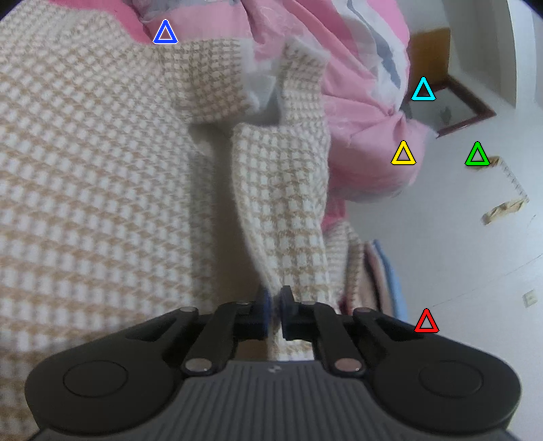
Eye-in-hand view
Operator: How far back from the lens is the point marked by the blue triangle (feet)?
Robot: roughly 0.7 feet
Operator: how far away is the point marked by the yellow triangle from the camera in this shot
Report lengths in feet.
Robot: roughly 1.3 feet
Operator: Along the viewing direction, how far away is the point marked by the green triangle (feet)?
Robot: roughly 4.6 feet
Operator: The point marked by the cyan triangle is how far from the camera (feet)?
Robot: roughly 6.9 feet
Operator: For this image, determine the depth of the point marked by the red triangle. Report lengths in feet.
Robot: roughly 3.9 feet
